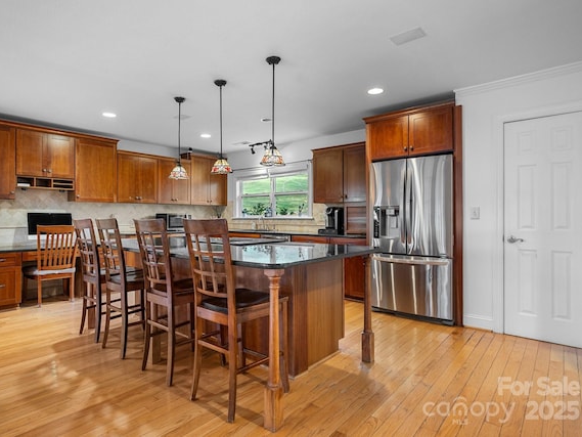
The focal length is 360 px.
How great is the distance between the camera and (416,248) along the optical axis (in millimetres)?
4029

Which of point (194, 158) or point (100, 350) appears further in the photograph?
point (194, 158)

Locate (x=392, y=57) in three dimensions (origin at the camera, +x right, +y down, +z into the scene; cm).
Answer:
(84, -134, 304)

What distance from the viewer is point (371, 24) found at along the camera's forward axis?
2.50 m

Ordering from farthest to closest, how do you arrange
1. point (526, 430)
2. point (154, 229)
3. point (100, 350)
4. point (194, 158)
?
point (194, 158) → point (100, 350) → point (154, 229) → point (526, 430)

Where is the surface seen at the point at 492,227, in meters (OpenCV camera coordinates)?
(2.00, 0.09, 3.66)

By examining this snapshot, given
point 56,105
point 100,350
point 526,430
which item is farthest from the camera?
point 56,105

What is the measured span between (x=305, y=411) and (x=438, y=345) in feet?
5.41

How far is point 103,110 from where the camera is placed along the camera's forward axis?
4.35 m

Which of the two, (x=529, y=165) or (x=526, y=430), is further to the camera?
(x=529, y=165)

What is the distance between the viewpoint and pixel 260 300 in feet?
7.39

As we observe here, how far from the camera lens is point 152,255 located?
257 cm

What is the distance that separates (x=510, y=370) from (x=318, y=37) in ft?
9.34

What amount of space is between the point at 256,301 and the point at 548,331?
284 cm

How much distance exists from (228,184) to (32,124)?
140 inches

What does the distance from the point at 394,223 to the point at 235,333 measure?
270cm

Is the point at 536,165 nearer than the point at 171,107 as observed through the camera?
Yes

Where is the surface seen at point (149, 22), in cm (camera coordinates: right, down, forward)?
(-96, -133, 240)

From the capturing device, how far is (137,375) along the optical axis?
2568 millimetres

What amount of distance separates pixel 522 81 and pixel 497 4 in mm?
1486

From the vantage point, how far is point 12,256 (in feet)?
14.0

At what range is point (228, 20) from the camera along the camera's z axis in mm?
2410

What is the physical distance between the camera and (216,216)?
7.75 metres
